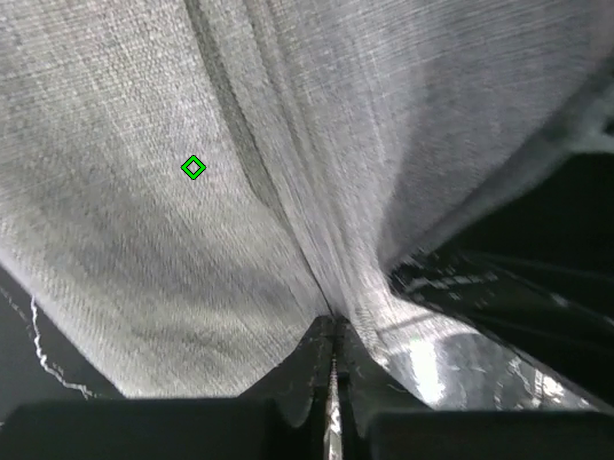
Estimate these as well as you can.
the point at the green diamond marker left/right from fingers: Left: 1.4 inches.
